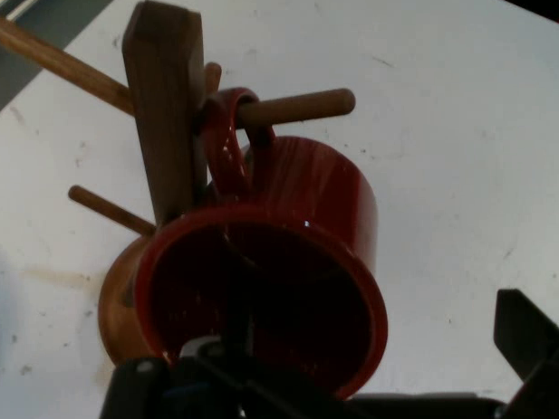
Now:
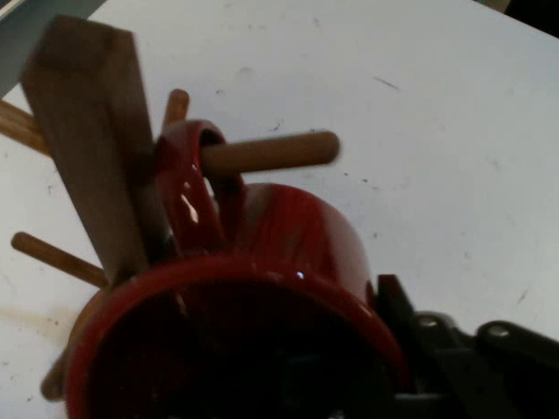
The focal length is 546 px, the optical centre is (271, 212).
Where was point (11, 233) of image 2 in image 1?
[44, 201]
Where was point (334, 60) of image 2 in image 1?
[335, 41]
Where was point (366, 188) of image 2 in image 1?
[364, 158]
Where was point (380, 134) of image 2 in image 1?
[377, 108]
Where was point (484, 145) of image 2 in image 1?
[474, 117]
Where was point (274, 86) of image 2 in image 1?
[278, 66]
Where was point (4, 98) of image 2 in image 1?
[31, 80]
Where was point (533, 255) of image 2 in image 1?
[518, 216]
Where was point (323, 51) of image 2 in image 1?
[324, 33]
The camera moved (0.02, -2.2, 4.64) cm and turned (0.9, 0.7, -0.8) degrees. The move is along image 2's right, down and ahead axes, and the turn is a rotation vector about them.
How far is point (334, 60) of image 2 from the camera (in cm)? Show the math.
In image 1: (335, 41)
Lens distortion: small
With the camera's turn undone = (335, 41) rotated by (-0.9, -0.7, 0.8) degrees = (330, 51)
Shift in y = 51 - 60 = -9 px, too small to triangulate
Estimated depth ~ 56.7 cm
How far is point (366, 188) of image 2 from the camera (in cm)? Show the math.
In image 1: (364, 158)
Lens distortion: small
With the camera's turn undone = (364, 158) rotated by (-0.9, -0.7, 0.8) degrees = (358, 168)
Shift in y = 168 - 188 = -20 px
Pixels from centre = 168 - 212 = -44 px
Depth = (focal length * move down - pixels from centre * move ahead) / shift = (546 * (-2.2) - (-44) * 4.64) / (-20) = (-1201.2 - (-204.16)) / (-20) = -997.04 / (-20) = 49.9 cm
